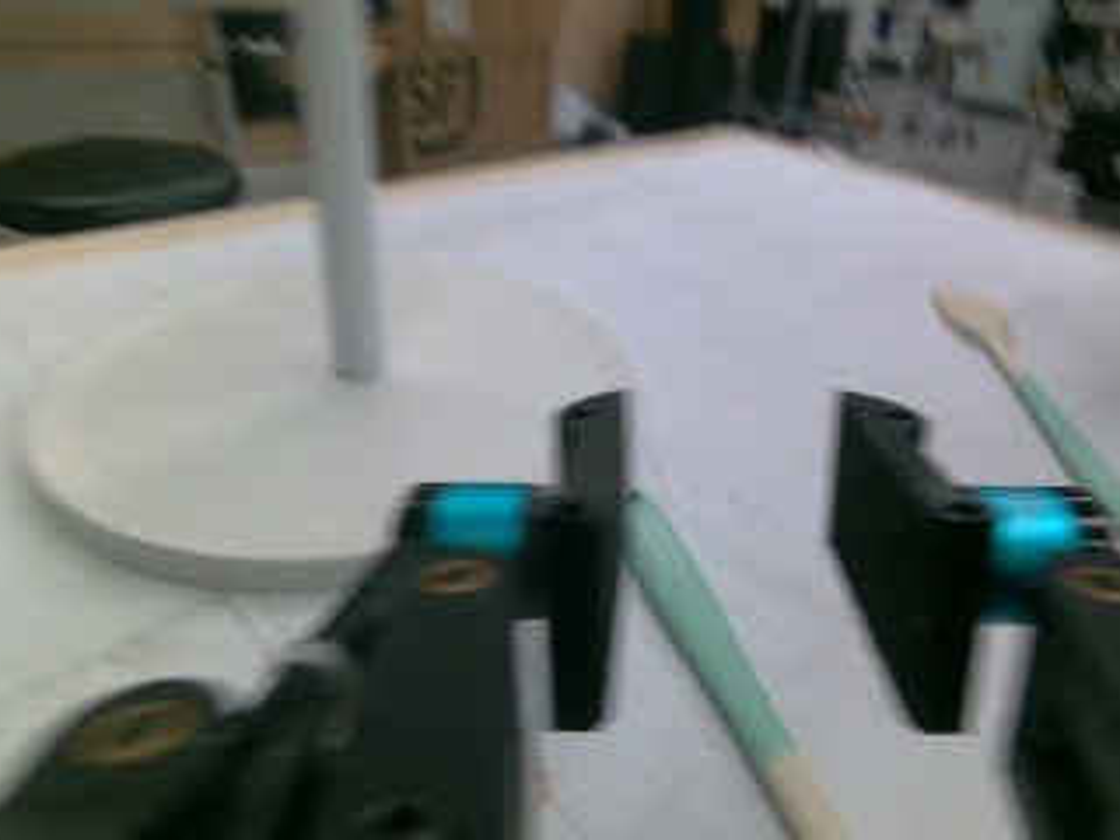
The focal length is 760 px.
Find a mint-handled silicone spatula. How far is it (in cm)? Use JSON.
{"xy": [974, 316], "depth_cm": 40.4}
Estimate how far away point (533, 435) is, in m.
0.262
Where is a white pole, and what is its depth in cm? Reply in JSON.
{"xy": [355, 306], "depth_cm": 26.4}
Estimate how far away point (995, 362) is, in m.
0.374
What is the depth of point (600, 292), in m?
0.394
